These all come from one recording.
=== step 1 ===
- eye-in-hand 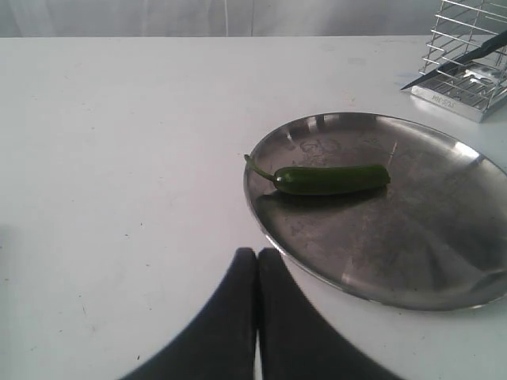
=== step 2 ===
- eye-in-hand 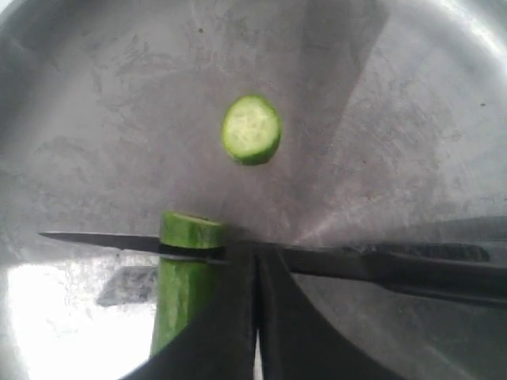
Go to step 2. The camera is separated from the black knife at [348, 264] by 145 millimetres.
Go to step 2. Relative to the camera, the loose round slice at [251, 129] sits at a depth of 136 millimetres.
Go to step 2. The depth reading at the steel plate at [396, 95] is 153 millimetres.
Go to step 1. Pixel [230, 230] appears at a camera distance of 327 millimetres.
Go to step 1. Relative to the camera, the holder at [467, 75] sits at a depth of 581 millimetres.
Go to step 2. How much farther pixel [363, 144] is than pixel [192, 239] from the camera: 23 millimetres.
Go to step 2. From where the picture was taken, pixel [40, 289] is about 134 millimetres away.
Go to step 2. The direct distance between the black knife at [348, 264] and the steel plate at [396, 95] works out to 68 millimetres.
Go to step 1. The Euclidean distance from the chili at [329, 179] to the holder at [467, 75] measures 365 millimetres.
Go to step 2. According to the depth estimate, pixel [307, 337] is 71 millimetres from the camera.
